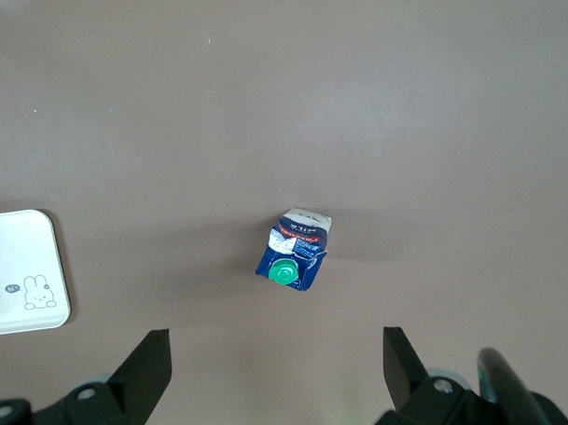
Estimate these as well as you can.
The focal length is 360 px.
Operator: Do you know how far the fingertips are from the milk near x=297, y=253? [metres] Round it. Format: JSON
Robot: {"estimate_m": 0.27}
